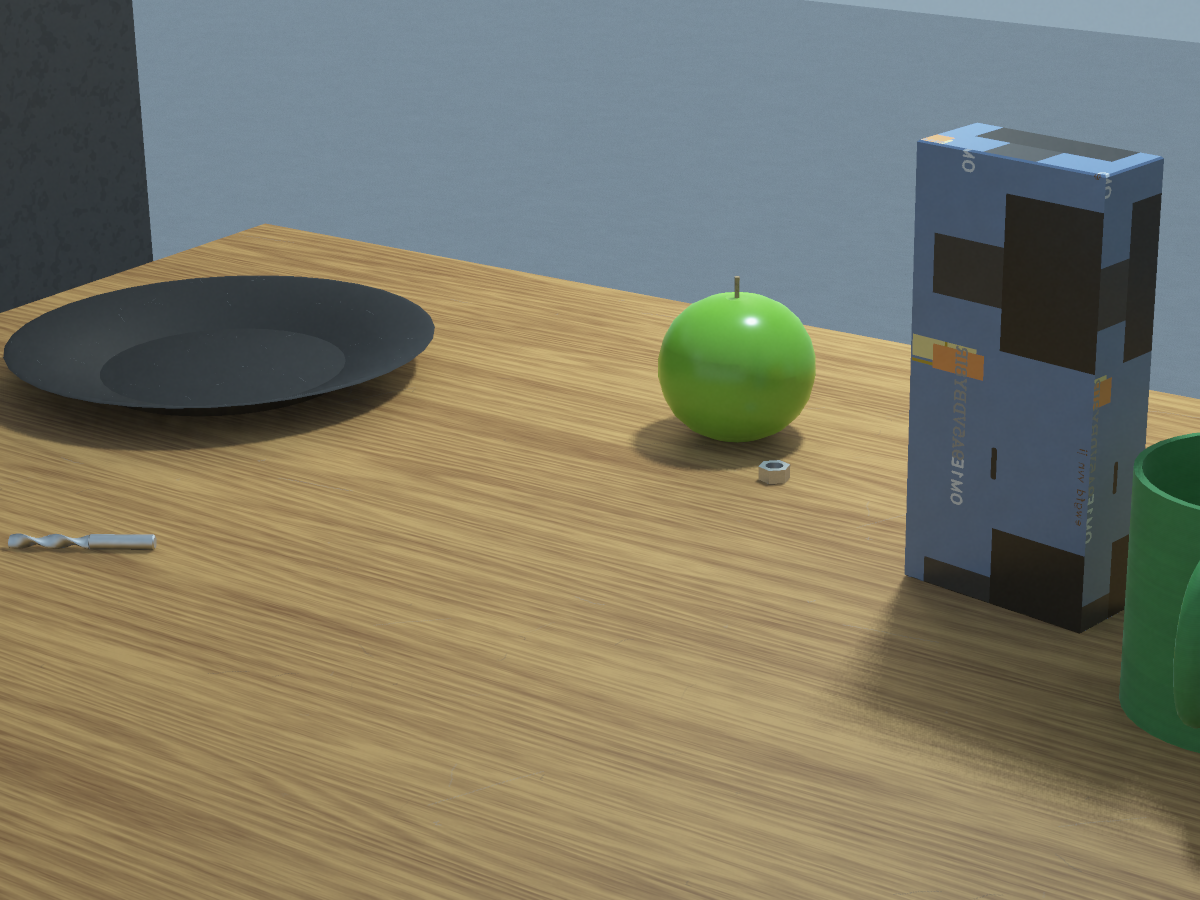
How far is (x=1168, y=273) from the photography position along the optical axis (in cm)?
394.3

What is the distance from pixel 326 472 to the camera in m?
1.18

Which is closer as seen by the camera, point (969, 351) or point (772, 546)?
point (969, 351)

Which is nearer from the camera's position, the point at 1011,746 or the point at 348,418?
the point at 1011,746

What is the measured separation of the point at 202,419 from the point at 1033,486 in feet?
1.47

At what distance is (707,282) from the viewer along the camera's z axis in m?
3.94

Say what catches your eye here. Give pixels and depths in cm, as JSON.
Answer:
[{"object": "plate", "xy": [219, 343], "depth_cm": 134.7}]

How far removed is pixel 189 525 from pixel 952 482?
1.112 feet

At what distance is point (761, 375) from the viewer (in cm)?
116.7

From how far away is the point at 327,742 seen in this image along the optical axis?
0.92 m

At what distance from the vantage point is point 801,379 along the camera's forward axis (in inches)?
46.46

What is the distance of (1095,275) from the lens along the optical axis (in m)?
0.94

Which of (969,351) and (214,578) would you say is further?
(214,578)

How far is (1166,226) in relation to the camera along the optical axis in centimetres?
419.5

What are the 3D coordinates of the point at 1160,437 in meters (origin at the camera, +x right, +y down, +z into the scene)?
(0.267, -0.006, 1.202)

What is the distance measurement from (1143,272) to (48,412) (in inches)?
22.37

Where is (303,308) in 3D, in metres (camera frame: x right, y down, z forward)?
(-0.162, -0.077, 1.380)

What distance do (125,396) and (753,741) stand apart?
0.48 meters
